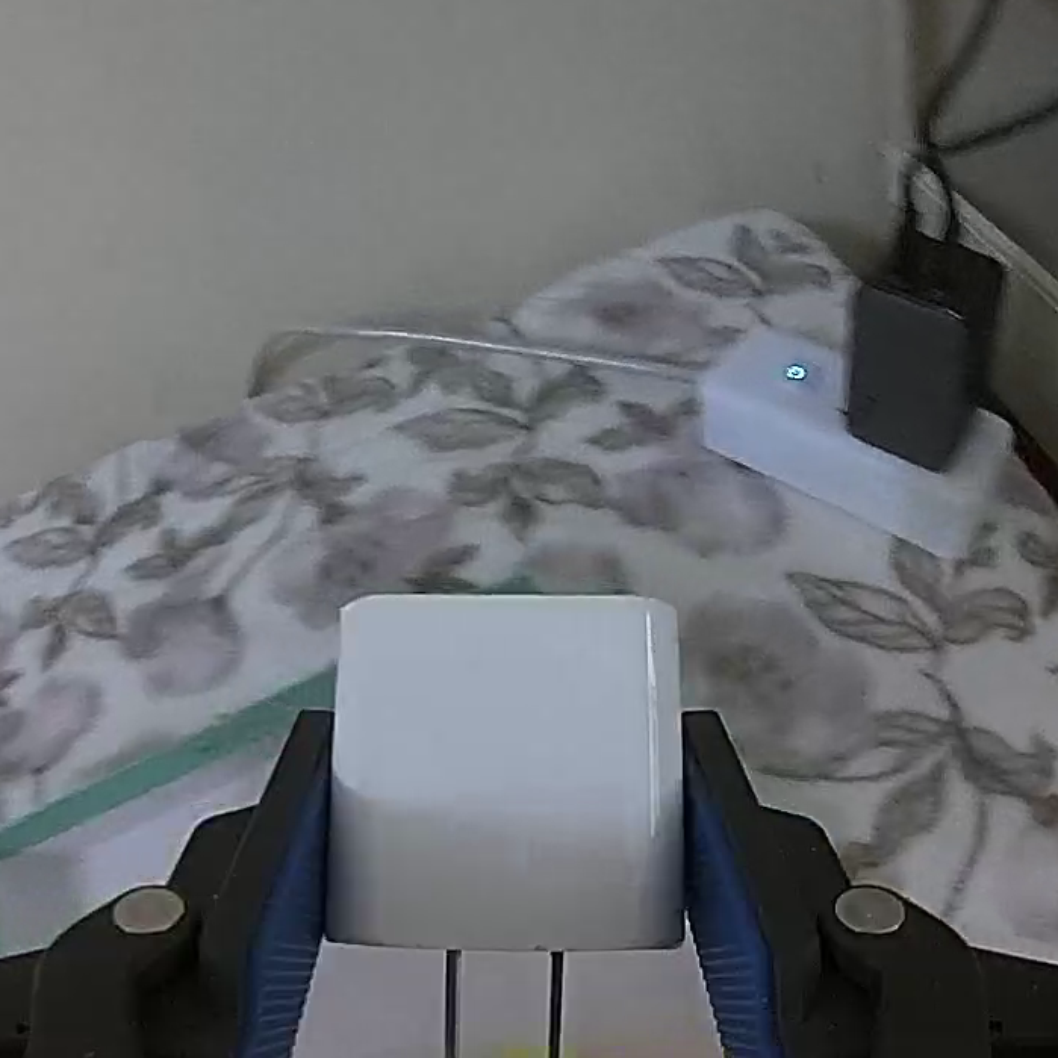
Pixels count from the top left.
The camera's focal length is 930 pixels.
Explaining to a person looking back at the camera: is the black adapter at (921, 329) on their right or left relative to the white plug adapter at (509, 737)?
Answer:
left
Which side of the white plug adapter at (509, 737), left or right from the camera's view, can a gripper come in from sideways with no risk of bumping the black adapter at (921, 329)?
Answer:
left
